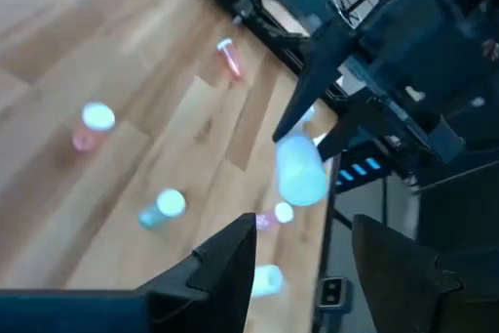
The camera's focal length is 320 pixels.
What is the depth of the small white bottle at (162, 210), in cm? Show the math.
Real size ≈ 2.5 cm
Edges: (156, 199), (167, 220)
Size in the image = √((167 − 156)² + (220 − 199)²) = 24 px
Depth = focal length × real size / size in the image = 320 × 2.5 / 24 = 33.3 cm
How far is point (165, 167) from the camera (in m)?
0.39
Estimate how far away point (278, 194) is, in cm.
51.1
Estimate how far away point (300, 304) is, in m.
0.46
